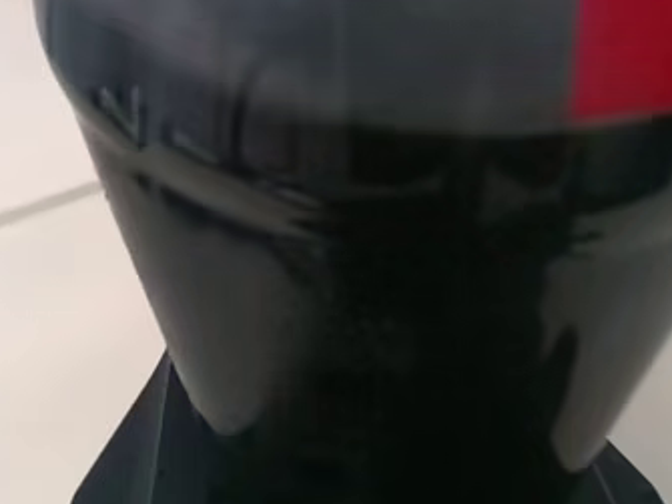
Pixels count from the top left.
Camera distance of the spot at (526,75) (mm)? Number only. 56
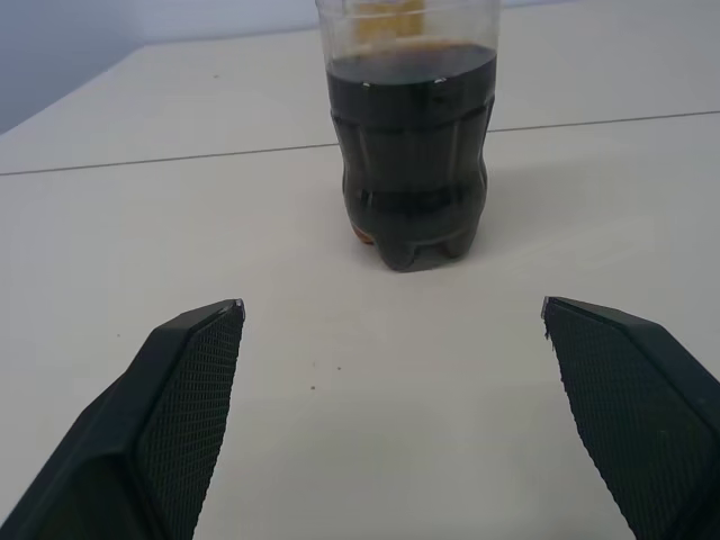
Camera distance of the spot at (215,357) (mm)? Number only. 84
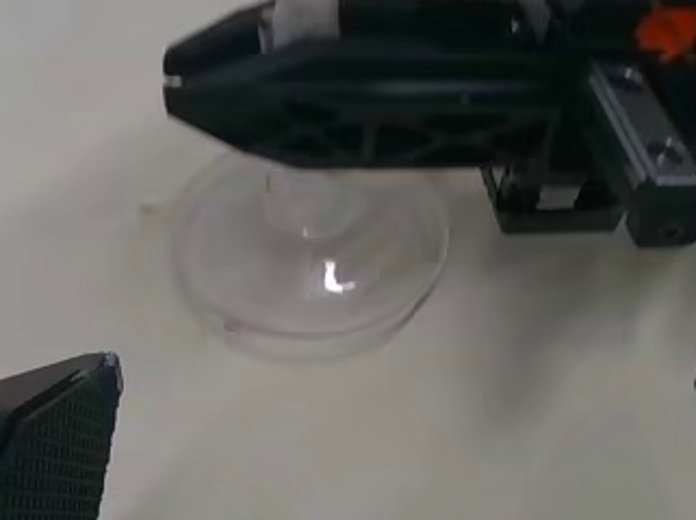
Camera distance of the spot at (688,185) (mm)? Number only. 138
